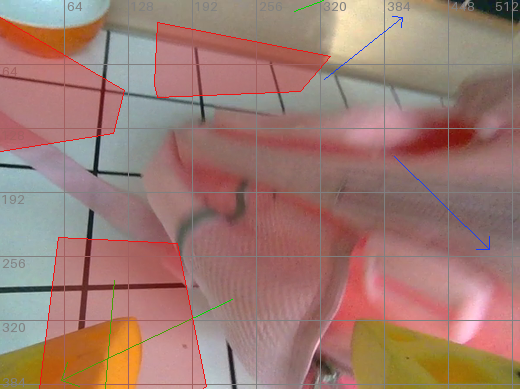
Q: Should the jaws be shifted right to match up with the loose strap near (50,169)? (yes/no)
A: No.
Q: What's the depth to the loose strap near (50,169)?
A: 27.6 cm.
